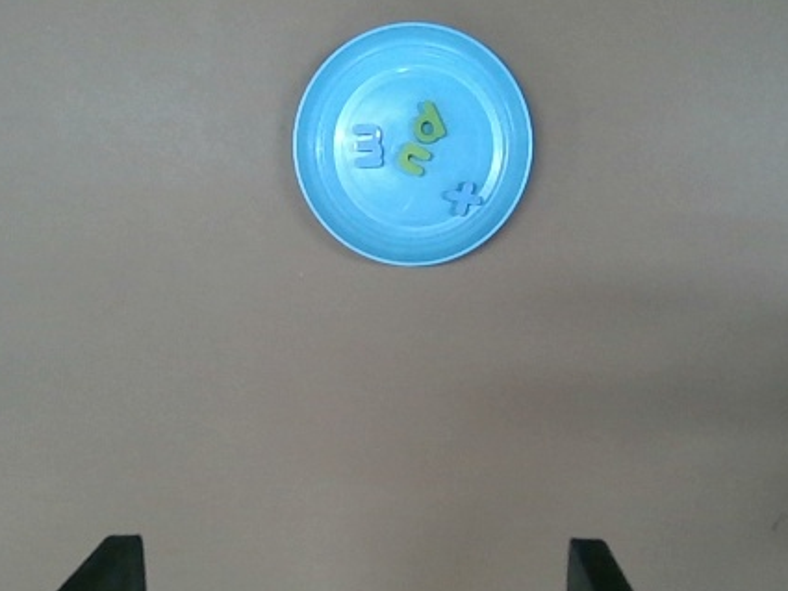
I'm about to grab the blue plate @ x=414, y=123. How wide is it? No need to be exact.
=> 20 centimetres
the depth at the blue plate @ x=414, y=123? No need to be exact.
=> 61 centimetres
